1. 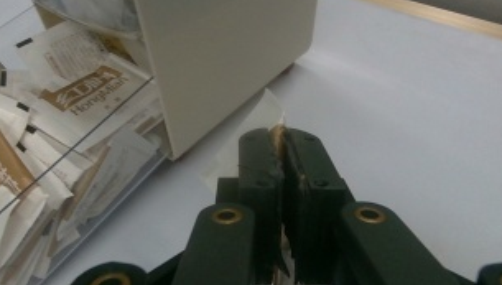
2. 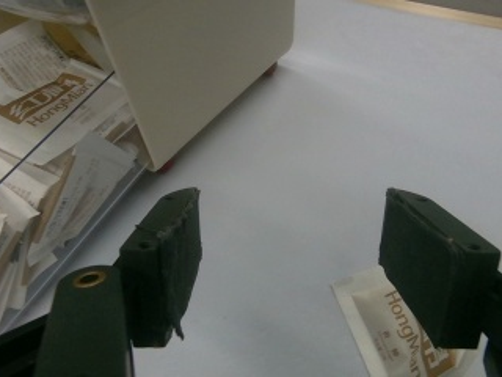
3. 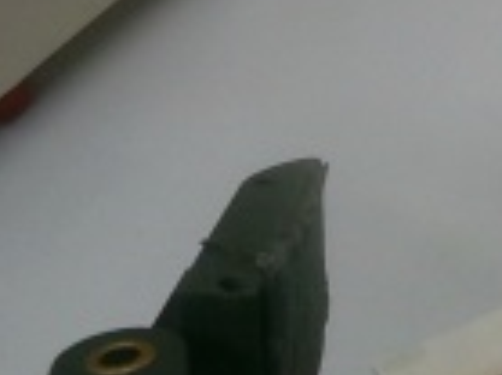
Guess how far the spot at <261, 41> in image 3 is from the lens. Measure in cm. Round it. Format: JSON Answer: {"estimate_cm": 23}
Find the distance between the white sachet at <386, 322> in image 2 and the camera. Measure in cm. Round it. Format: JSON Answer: {"estimate_cm": 15}
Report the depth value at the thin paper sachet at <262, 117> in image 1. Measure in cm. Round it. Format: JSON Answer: {"estimate_cm": 14}
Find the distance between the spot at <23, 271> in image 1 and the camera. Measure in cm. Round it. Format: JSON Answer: {"estimate_cm": 17}
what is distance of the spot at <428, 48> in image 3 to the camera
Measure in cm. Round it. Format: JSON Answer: {"estimate_cm": 22}
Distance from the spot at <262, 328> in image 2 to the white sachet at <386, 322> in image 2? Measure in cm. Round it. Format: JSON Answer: {"estimate_cm": 6}
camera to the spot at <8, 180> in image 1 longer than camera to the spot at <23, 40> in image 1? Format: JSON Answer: {"estimate": false}
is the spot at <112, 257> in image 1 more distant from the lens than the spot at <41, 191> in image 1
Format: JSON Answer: {"estimate": true}
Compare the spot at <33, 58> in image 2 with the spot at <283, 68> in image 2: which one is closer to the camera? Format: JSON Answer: {"estimate": "spot at <33, 58> in image 2"}
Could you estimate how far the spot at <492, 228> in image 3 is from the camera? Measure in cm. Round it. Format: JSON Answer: {"estimate_cm": 18}
